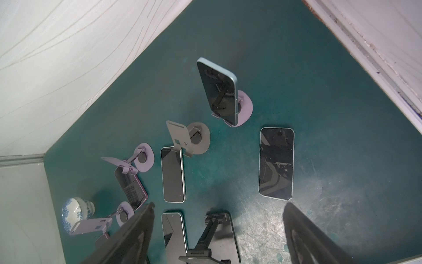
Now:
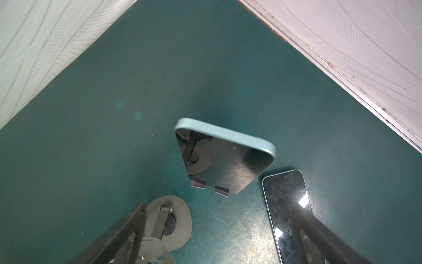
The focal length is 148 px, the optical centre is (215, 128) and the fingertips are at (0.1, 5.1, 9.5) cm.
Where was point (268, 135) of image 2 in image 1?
[276, 98]
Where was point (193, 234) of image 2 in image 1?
[209, 150]
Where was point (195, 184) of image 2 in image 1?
[214, 114]
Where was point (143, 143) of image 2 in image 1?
[192, 87]
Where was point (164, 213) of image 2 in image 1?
[195, 130]
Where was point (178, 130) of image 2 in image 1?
[197, 63]
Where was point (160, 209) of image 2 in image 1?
[193, 127]
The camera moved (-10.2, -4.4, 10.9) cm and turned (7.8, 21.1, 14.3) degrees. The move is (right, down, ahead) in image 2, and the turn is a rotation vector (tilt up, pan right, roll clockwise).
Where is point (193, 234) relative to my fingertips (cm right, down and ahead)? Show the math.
Same point in image 1: (209, 150)
Lens distortion: small, but non-square pixels can throw off triangulation
Depth by eye ≈ 25.8 cm
Right of the camera ≈ -3.9 cm
Down from the camera ≈ 17.3 cm
From the fingertips = (right, down, depth) - fingertips = (-3.9, 17.3, 25.8) - (0.1, 5.1, 9.5) = (-4.0, 12.2, 16.3) cm
Between the fingers? no
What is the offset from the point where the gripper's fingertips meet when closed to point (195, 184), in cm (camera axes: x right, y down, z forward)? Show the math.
Same point in image 1: (214, 114)
Lens distortion: small, but non-square pixels can throw off triangulation
Depth by eye ≈ 21.8 cm
Right of the camera ≈ -2.9 cm
Down from the camera ≈ 7.7 cm
From the fingertips = (right, down, depth) - fingertips = (-2.9, 7.7, 21.8) - (0.1, 5.1, 9.5) = (-3.0, 2.6, 12.3) cm
Between the fingers? no
